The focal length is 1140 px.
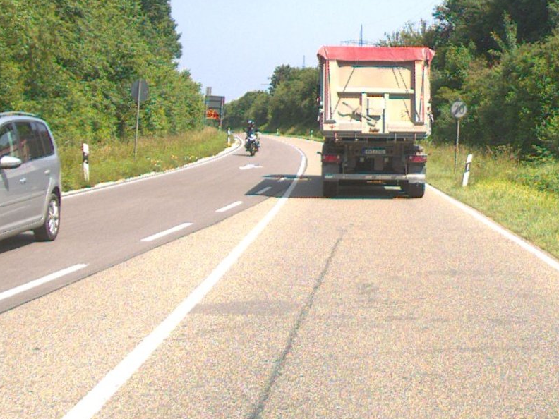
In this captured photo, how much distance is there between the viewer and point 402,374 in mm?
7391

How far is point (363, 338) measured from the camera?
868 cm

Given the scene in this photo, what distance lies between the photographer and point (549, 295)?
10.9 meters

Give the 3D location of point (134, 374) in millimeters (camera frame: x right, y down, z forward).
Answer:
(-910, 1001, 7531)

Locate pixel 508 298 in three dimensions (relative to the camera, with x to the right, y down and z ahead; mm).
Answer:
(2180, 821, 10772)

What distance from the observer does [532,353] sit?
805 centimetres

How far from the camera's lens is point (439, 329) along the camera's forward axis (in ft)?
29.9

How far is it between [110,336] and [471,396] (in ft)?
10.4

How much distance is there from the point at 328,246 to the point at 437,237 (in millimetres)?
2139

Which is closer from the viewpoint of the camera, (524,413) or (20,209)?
(524,413)

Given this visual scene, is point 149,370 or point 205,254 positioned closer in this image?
point 149,370

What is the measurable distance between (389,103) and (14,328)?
16.9 metres

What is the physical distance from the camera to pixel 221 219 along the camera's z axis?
20601 millimetres

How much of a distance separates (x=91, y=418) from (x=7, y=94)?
33078mm

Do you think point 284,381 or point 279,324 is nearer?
point 284,381

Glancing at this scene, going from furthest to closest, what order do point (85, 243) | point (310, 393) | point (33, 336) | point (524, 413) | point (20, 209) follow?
point (85, 243)
point (20, 209)
point (33, 336)
point (310, 393)
point (524, 413)

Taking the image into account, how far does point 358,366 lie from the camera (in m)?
7.62

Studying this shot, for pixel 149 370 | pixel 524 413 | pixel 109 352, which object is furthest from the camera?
pixel 109 352

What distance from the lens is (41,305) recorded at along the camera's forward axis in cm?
1043

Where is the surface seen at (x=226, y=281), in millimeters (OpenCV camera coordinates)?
(-541, 707, 12031)

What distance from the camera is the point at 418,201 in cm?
2618

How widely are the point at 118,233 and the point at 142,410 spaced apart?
11174 millimetres

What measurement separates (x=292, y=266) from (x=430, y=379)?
6.09 m
